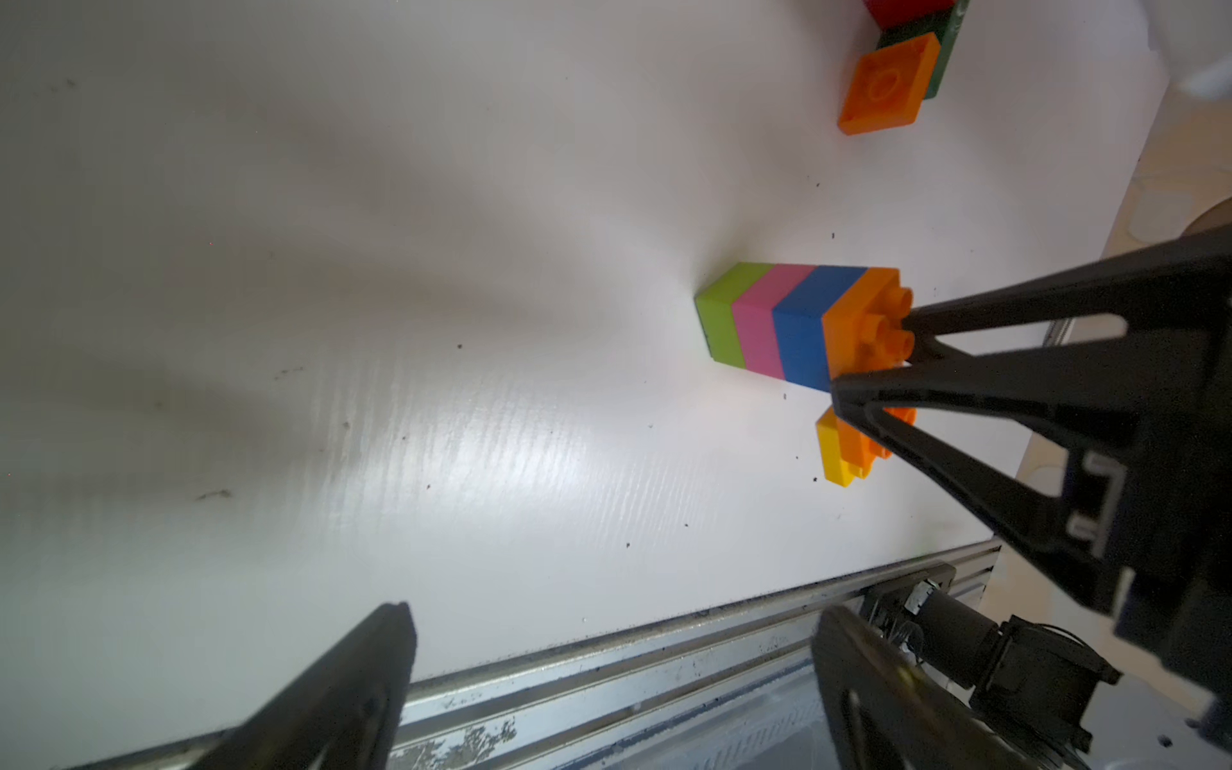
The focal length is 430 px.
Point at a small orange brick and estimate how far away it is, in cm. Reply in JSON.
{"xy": [892, 78], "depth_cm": 18.9}
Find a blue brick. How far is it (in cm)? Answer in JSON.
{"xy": [797, 314], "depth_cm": 15.2}
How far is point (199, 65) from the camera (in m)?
0.093
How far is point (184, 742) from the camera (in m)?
0.123
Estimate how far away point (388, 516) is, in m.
0.138
